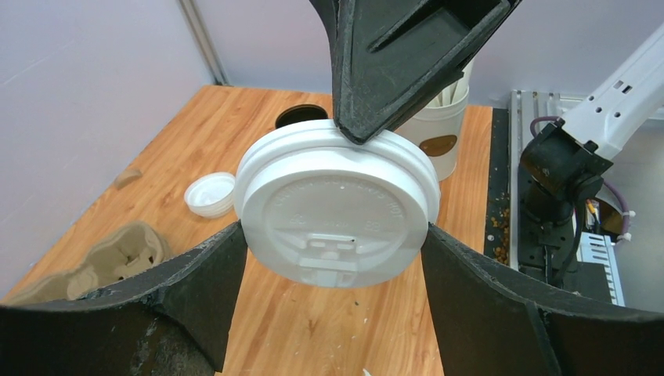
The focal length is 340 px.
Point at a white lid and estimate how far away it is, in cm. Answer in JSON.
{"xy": [337, 200], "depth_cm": 12.4}
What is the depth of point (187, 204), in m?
0.574
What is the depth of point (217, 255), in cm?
10.7
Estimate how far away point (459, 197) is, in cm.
54.9
